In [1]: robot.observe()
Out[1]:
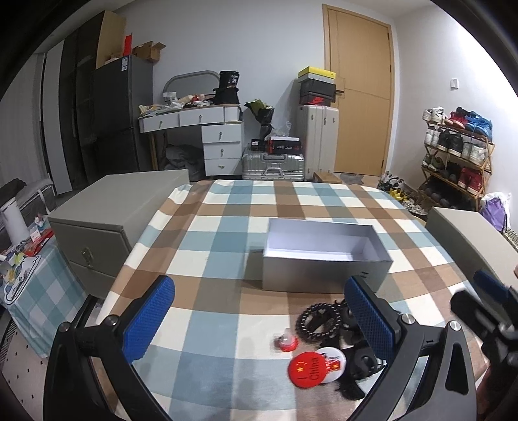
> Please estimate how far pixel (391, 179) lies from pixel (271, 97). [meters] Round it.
That's roughly 1.6 meters.
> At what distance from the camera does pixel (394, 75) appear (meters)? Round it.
Pixel (394, 75) sits about 1.5 meters away.
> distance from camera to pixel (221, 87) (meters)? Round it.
It's 1.4 meters away.
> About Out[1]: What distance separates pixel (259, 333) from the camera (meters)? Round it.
Close to 0.2 meters.
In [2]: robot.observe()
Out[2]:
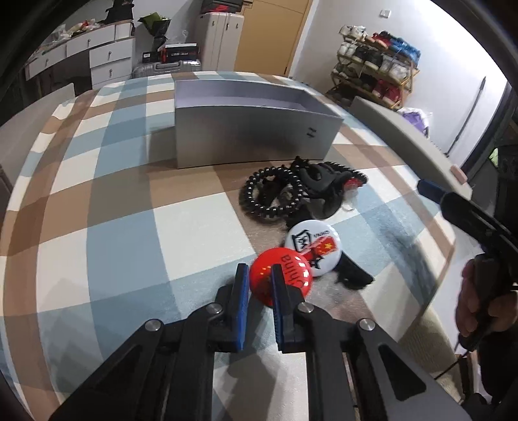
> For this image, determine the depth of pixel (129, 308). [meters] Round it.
I'd say 0.1 meters.
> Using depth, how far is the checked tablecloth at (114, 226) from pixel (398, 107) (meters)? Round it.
I'd say 1.7 meters.
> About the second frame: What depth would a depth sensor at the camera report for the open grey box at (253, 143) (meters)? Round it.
It's roughly 0.2 meters from the lens.
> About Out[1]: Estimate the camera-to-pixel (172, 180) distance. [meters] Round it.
Estimated at 0.5 meters.
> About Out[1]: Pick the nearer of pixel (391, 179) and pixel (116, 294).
The nearer one is pixel (116, 294).
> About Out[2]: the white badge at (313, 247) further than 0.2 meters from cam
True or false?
false
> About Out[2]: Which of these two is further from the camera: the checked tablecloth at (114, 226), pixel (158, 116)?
Pixel (158, 116) is further away.
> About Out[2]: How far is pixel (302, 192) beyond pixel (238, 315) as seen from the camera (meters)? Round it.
Approximately 0.1 meters.
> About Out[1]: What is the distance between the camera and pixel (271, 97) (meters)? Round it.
It's roughly 1.8 meters from the lens.
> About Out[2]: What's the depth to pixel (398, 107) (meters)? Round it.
Around 1.0 meters.
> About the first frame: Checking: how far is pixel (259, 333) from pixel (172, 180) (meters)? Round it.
Around 0.5 meters.
